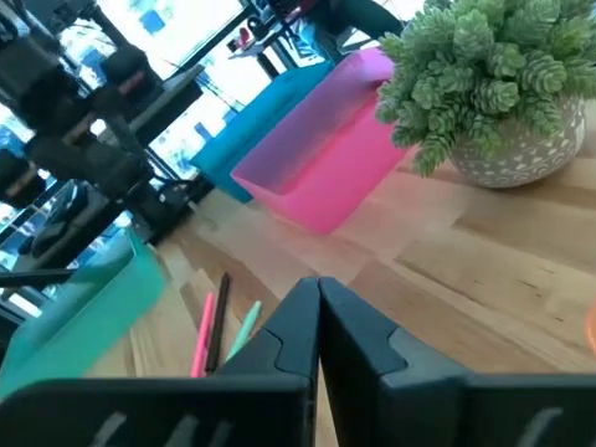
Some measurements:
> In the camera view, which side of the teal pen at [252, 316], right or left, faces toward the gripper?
right
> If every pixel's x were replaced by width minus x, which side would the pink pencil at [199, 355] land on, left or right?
right
